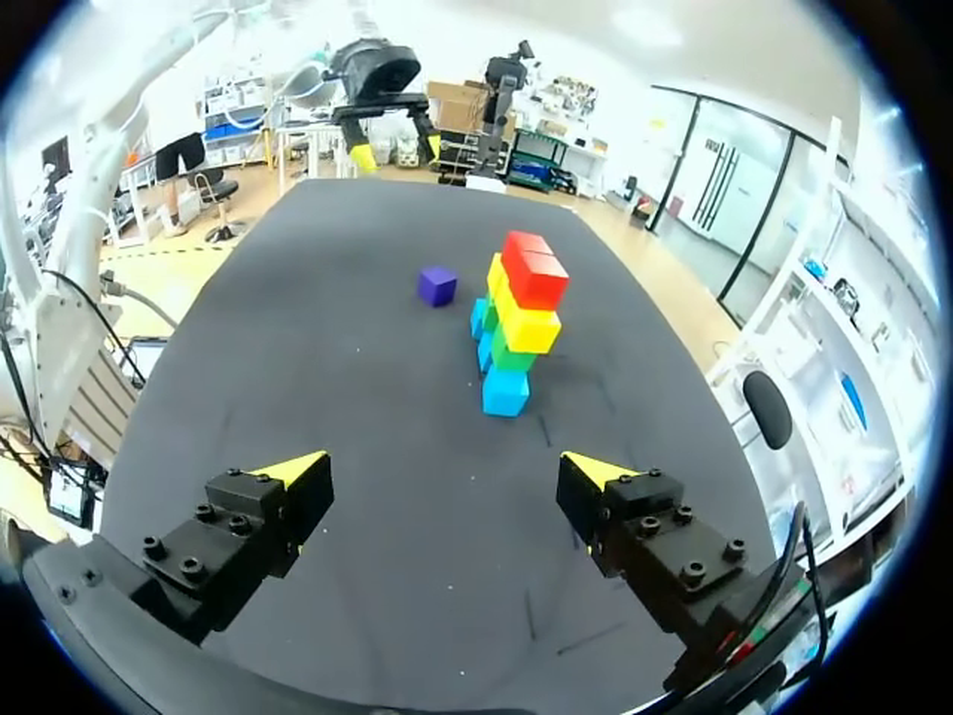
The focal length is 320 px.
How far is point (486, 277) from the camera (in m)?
0.40
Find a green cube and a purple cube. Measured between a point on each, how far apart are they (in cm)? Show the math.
Green cube: pixel (508, 361), depth ≈ 23.5 cm
Purple cube: pixel (438, 282), depth ≈ 32.5 cm
Offset across the image ≈ 9.7 cm
Depth offset = 32.5 - 23.5 = 9.0 cm
Total distance = √(offset across the image² + depth offset²) = √(9.7² + 9.0²) = 13.2 cm
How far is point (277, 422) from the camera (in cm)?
21.1
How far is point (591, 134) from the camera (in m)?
3.54
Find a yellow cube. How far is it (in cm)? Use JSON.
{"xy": [530, 331], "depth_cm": 21.0}
